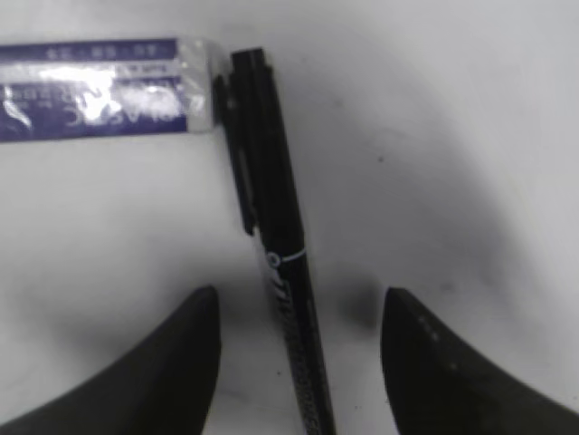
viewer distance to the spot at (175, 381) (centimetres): 8.3
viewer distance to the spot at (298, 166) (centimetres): 11.3
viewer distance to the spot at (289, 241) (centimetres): 11.1
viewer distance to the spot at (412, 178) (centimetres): 11.9
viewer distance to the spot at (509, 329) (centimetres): 13.7
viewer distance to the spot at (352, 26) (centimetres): 10.6
